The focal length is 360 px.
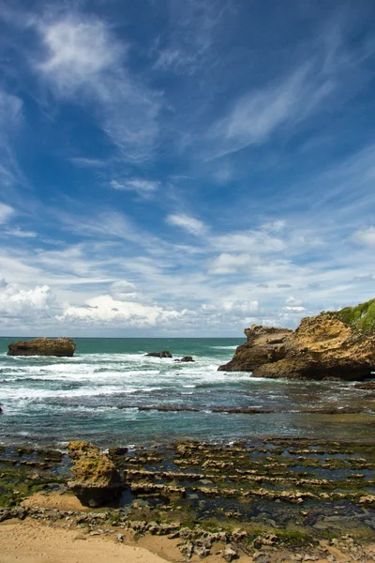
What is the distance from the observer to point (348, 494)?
1093 centimetres

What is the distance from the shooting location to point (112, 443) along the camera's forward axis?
1652 cm

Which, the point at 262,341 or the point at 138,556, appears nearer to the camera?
the point at 138,556

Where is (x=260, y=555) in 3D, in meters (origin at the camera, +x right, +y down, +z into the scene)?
(1.59, 5.99, 7.96)

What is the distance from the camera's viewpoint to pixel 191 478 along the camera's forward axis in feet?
40.1

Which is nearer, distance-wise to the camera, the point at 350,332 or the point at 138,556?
the point at 138,556

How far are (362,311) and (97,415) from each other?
1286 inches

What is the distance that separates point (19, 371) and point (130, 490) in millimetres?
41283

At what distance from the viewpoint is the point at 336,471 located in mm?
13031

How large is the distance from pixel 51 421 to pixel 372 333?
31.2 metres

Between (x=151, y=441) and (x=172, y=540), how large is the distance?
28.1ft

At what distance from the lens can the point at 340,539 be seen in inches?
337

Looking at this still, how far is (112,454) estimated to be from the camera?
14.6m

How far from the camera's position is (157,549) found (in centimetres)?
823

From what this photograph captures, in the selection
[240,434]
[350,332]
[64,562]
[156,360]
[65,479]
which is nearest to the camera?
[64,562]

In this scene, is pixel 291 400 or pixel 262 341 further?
pixel 262 341

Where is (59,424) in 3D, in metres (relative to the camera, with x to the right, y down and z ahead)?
(-6.94, 7.76, 19.78)

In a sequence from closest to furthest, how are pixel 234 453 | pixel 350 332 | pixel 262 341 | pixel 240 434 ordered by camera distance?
pixel 234 453 < pixel 240 434 < pixel 350 332 < pixel 262 341

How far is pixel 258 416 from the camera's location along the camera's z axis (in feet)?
73.5

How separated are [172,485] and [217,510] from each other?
2.08 meters

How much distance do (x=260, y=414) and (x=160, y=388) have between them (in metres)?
13.9

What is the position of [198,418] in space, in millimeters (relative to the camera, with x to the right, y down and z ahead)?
(642, 8183, 21719)

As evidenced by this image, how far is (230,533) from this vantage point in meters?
8.70
